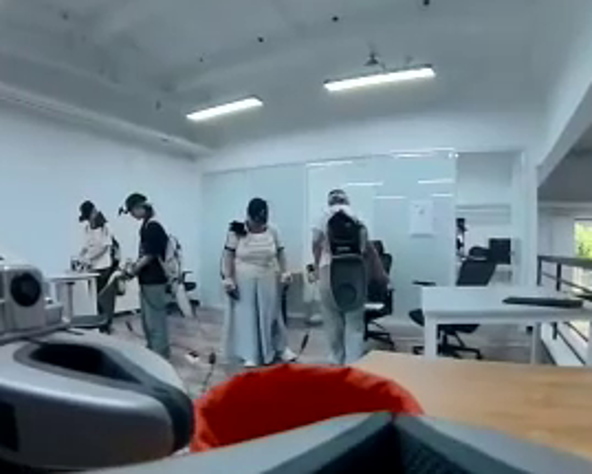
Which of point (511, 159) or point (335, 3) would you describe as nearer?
point (335, 3)

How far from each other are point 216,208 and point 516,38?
4.882 meters

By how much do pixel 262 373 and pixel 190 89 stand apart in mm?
5509

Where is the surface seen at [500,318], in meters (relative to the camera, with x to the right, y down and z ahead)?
(0.989, 0.408, 1.396)

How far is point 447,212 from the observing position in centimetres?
373.7

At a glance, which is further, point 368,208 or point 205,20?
point 368,208

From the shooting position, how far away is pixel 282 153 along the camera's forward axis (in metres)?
5.003

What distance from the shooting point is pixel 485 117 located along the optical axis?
11.516ft

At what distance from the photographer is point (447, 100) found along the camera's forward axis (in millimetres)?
3757

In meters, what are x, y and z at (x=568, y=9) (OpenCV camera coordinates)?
(1.801, -1.713, 1.600)

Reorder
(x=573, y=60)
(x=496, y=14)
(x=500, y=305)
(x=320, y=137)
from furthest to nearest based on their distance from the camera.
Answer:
(x=320, y=137), (x=496, y=14), (x=573, y=60), (x=500, y=305)

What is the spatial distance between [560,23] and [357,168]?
2928 mm

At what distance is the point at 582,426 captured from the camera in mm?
378

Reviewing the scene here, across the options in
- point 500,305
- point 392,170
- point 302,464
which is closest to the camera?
point 302,464

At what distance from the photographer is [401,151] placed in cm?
408.0

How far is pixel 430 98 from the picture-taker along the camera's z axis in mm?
3882

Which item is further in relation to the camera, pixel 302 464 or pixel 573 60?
pixel 573 60

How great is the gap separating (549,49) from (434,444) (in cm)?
367.8

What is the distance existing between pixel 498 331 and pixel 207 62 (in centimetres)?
498.7

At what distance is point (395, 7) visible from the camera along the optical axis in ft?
9.536

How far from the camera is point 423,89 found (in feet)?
12.879

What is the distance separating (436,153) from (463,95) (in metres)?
0.826

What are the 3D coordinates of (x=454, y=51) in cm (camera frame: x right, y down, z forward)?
(172.5, -223.4, 334.4)
